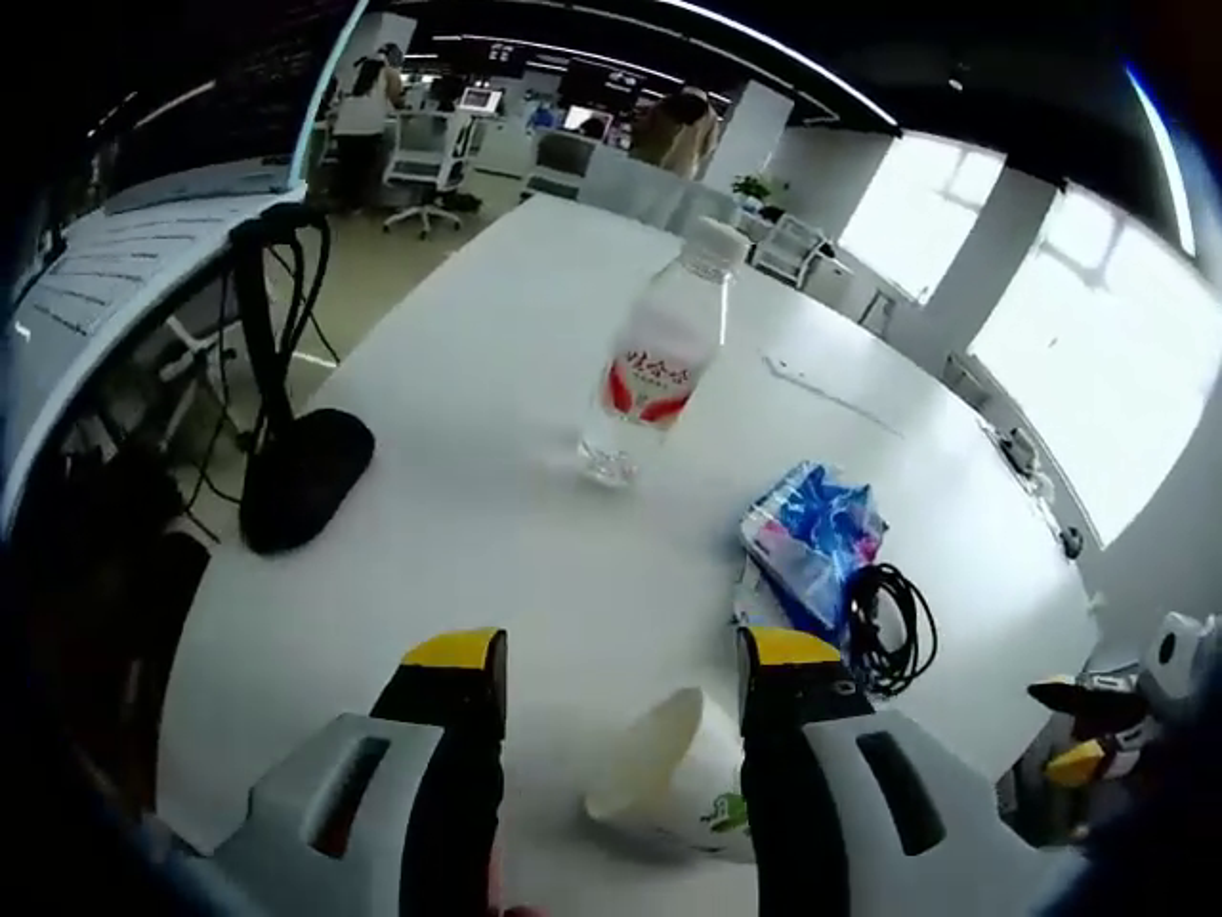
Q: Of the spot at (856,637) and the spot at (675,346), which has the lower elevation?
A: spot at (856,637)
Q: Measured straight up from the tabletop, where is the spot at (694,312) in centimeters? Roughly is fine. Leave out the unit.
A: 13
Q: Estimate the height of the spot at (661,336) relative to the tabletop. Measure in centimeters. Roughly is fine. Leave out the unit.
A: 11
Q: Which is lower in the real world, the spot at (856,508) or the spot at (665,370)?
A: spot at (856,508)
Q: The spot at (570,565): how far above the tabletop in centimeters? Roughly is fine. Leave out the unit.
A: 0
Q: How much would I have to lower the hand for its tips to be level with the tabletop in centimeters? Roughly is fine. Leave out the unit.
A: 8
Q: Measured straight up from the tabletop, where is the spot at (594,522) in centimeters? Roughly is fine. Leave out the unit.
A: 0
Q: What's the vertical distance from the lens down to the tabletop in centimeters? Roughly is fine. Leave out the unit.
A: 20
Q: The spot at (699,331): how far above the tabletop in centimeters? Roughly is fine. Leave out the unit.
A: 12
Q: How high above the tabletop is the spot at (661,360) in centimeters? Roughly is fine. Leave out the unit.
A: 10
